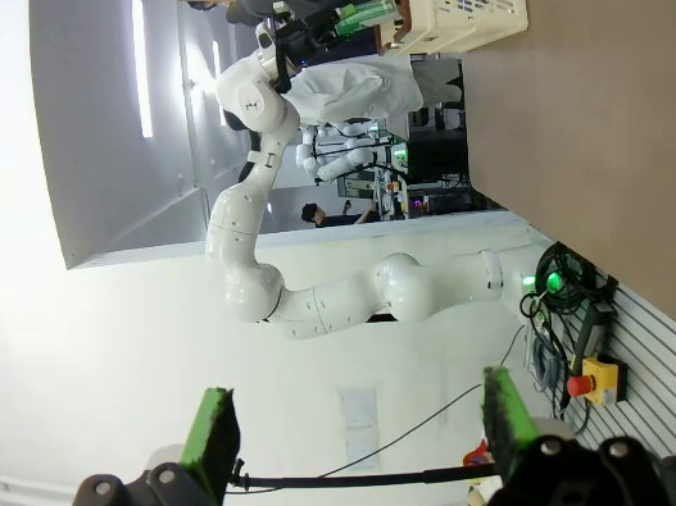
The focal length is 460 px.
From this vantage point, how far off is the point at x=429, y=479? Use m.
0.653 m
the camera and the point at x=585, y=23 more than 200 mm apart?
Yes
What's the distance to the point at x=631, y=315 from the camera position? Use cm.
67.2 cm
